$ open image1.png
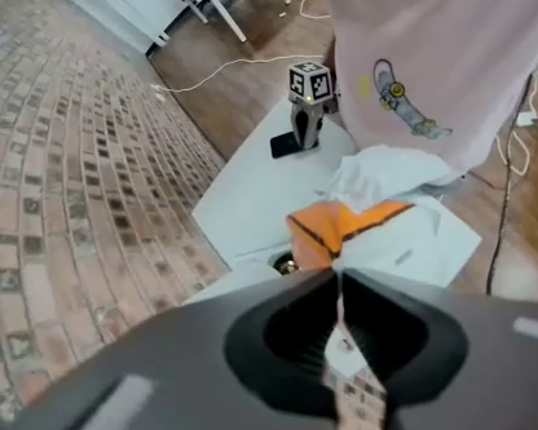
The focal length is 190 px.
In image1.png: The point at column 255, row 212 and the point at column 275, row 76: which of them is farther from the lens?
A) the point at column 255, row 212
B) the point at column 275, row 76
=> B)
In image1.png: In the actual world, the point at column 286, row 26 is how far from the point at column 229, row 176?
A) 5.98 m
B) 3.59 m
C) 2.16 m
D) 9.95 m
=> C)
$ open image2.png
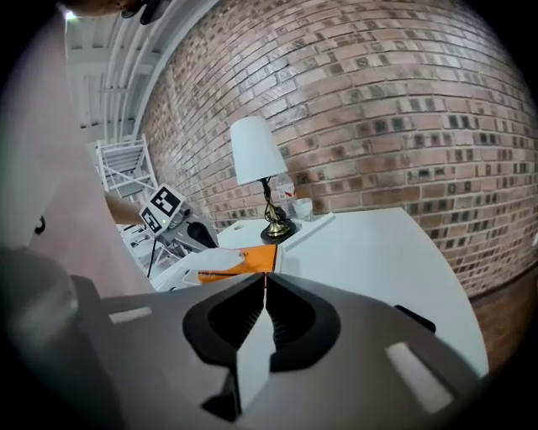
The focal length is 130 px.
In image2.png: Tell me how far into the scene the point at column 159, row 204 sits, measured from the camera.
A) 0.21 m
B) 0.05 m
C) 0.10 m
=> A)
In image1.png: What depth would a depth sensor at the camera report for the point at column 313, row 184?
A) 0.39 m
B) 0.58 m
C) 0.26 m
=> B)
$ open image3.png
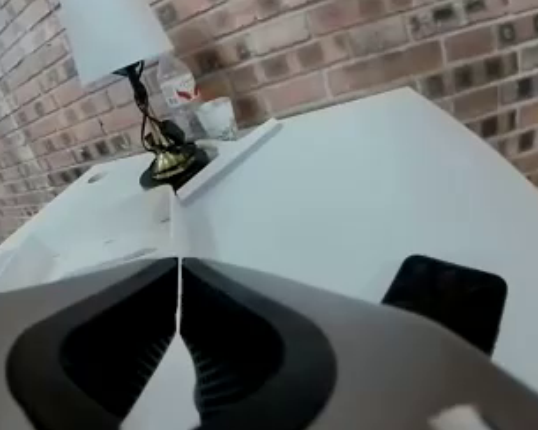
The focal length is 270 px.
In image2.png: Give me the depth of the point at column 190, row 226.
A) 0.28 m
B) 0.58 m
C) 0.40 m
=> A)
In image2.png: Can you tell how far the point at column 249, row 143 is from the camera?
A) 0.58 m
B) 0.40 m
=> B)
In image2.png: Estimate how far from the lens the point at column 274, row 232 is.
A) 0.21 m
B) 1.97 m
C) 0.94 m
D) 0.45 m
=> D)
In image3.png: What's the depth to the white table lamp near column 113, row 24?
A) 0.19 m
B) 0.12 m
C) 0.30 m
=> C)
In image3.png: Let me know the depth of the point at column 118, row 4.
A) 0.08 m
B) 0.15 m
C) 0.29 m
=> C)
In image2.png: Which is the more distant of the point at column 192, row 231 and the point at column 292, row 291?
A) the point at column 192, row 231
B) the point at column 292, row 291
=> A)
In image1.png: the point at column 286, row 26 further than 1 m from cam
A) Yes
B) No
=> A)
